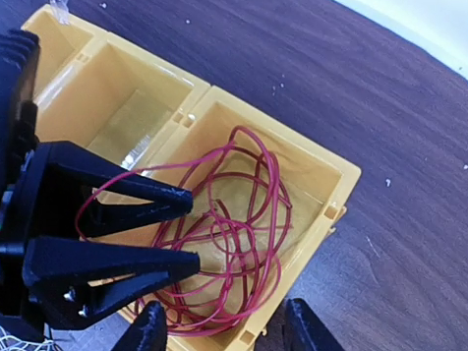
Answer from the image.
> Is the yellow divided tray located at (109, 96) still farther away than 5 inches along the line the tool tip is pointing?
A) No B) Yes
B)
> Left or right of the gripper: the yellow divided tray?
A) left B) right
A)
